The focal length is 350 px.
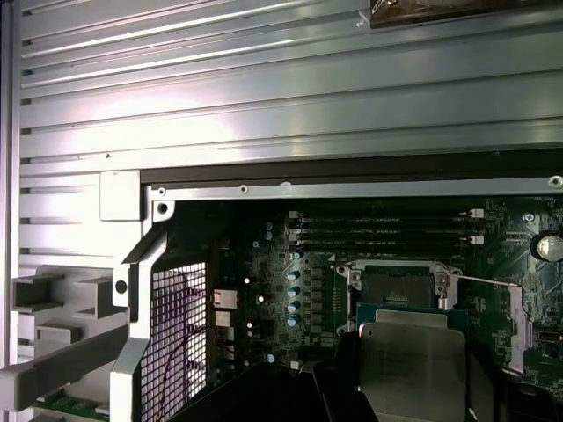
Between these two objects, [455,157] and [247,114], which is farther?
[247,114]

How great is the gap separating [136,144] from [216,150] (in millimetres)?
96

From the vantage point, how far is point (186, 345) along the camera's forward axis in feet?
0.839

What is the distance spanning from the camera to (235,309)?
0.976 ft

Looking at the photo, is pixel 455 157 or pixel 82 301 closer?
pixel 455 157

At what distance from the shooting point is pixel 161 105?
1.200 ft

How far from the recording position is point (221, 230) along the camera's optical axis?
0.274 meters

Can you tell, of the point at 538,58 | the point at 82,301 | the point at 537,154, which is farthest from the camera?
the point at 82,301

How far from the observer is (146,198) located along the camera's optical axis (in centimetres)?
18.9

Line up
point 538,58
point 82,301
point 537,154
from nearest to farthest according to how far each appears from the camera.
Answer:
point 537,154, point 538,58, point 82,301

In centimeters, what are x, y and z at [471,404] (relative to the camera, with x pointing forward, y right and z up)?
(13.9, 7.7, -7.6)

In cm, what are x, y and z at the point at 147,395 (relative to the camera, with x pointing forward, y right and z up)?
(20.3, -7.8, -10.4)

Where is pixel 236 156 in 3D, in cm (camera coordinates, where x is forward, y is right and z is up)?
(33.7, -4.2, 5.9)

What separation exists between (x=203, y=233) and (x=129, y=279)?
6.0 centimetres

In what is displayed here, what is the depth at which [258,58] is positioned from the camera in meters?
0.335

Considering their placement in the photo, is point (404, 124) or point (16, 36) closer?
point (404, 124)

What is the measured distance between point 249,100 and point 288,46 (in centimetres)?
6.2

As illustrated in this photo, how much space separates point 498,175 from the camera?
139 mm

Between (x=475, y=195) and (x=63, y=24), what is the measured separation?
487 mm

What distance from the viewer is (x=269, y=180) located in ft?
0.549

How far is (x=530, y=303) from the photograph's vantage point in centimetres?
25.1

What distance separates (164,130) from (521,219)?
330 mm

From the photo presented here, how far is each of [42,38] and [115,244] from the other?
0.275m
